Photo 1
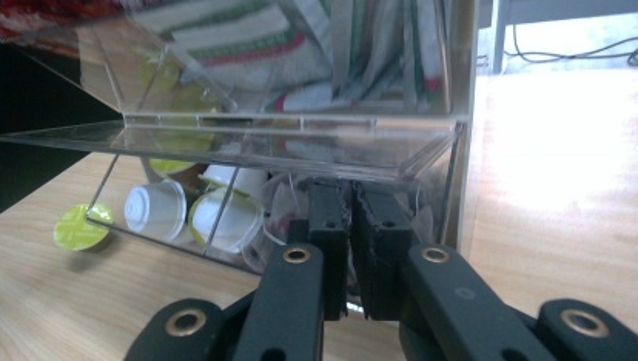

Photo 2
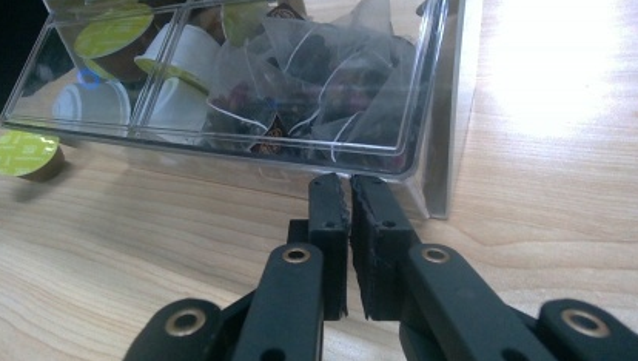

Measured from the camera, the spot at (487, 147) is 8 in away.
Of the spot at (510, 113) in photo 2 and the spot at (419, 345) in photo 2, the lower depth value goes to the spot at (419, 345) in photo 2.
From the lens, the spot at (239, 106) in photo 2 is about 6 in away.
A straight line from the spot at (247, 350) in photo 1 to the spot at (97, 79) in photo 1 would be 10 in long.
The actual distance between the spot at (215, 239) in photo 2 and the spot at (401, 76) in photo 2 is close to 6 in.
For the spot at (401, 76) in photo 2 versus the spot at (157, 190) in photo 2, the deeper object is the spot at (157, 190) in photo 2.
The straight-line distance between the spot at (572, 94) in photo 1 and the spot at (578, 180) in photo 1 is 6 in.
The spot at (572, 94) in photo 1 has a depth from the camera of 14 in.
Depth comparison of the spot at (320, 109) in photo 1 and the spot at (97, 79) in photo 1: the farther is the spot at (97, 79) in photo 1.
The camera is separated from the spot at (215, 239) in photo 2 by 8 in.
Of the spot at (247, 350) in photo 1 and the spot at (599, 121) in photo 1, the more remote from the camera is the spot at (599, 121) in photo 1.
